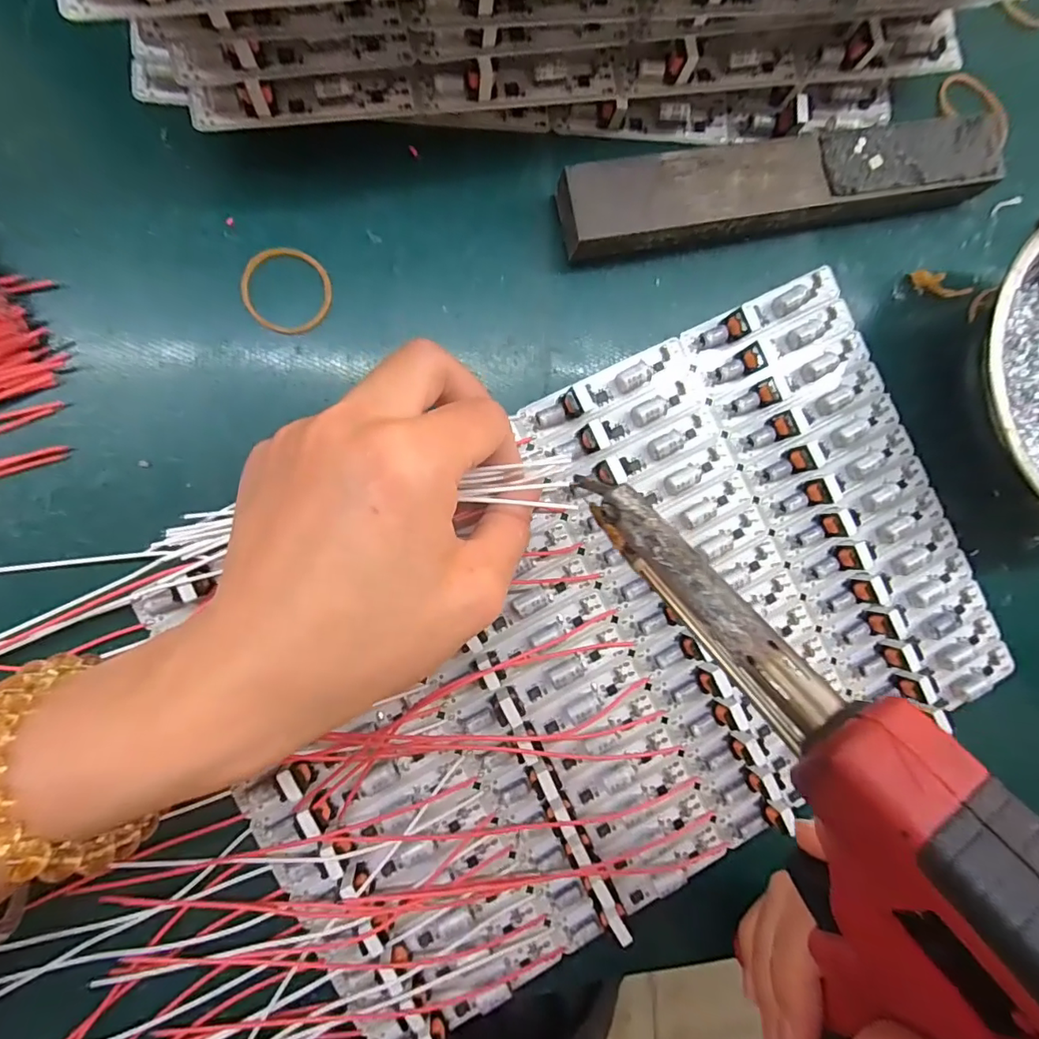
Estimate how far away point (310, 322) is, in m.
0.19
